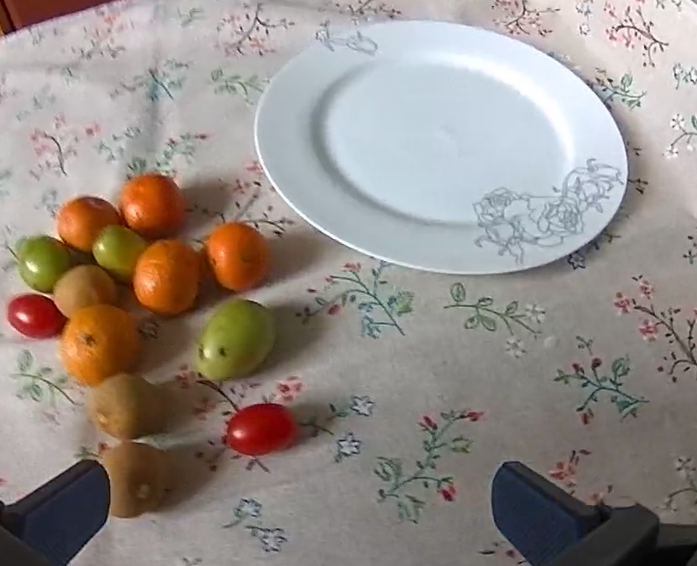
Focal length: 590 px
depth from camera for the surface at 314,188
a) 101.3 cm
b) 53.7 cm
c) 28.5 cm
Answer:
c
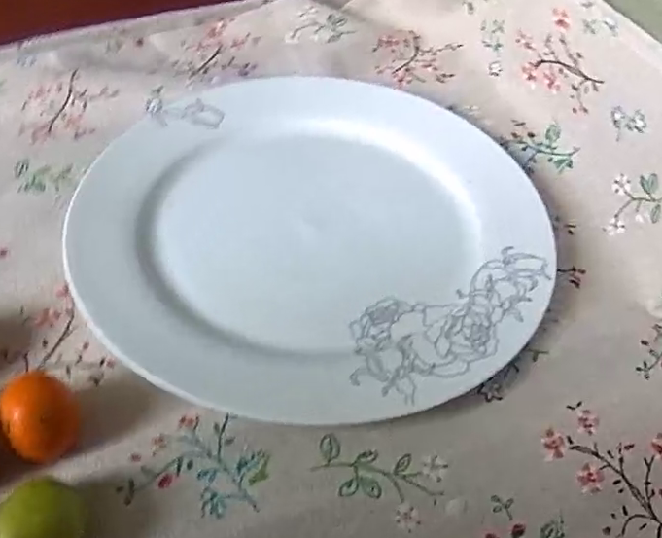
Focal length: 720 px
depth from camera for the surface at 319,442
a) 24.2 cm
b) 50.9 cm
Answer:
a
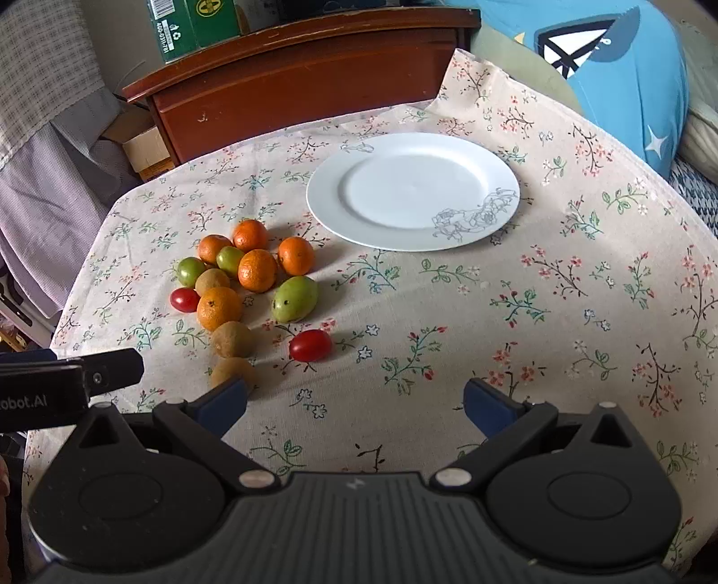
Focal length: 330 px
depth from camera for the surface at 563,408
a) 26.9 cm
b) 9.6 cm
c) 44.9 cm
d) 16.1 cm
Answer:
d
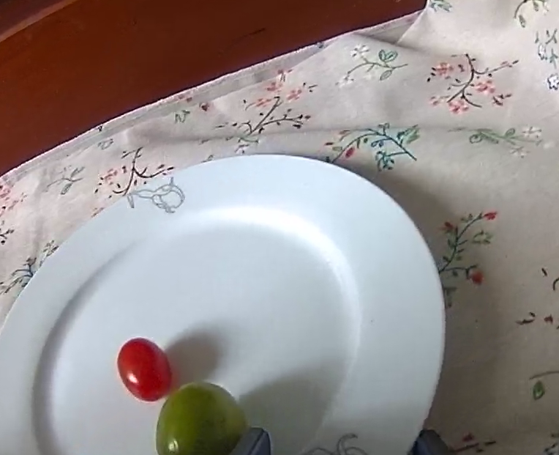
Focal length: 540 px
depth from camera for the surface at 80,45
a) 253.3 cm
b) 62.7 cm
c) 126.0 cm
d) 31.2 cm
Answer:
d
